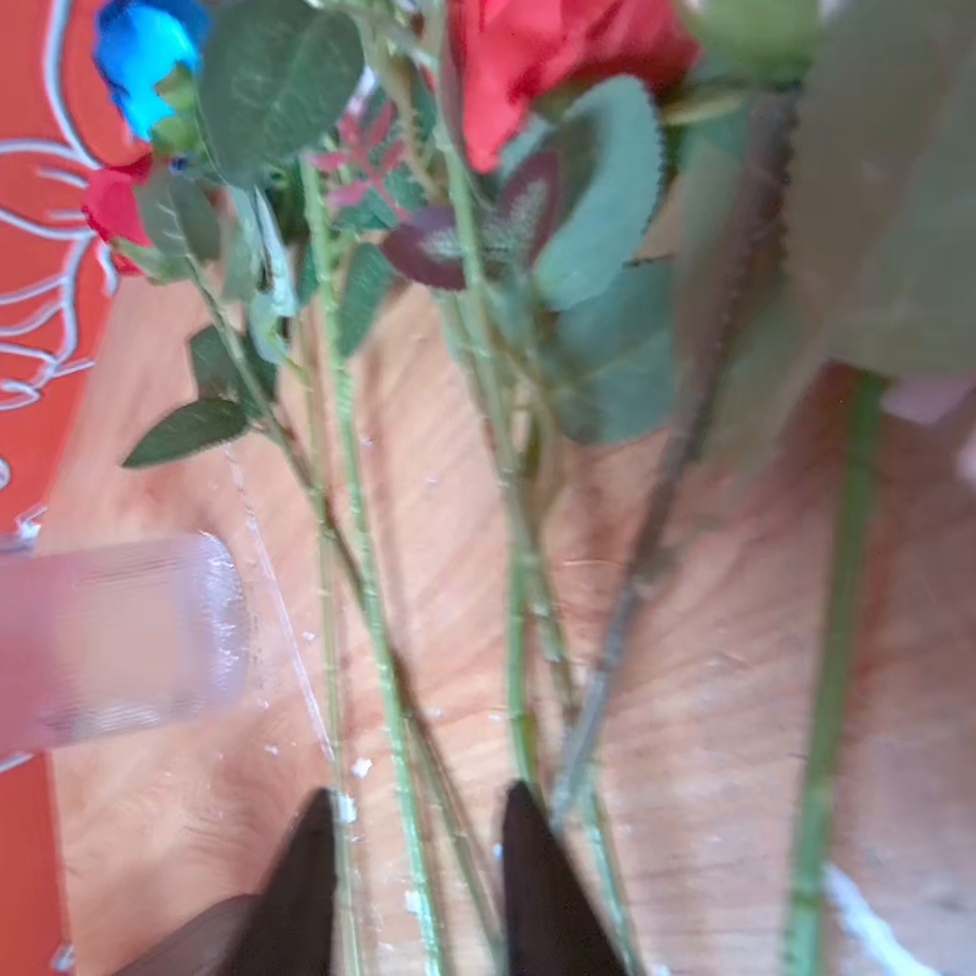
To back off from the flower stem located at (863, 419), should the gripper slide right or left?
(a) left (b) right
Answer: (a)
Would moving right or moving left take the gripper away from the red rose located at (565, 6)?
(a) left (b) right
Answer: (a)
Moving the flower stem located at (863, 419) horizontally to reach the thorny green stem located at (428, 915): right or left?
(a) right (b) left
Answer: (b)
